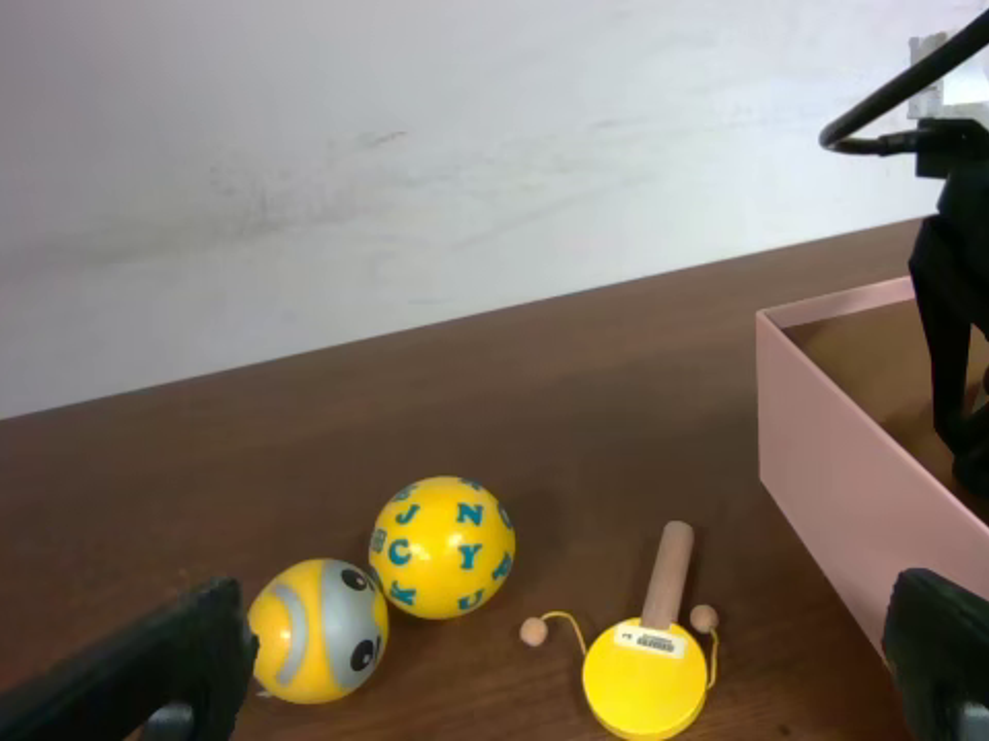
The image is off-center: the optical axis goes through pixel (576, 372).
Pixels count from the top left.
**What is the position of the ball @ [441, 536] in m, measured from the camera along the axes x right, y down, z forward?**
(-0.056, 0.069, 0.281)

**If the camera's axes are x right, y down, z forward, what are the coordinates of the wooden handle relative to the camera, in m?**
(0.047, 0.080, 0.313)

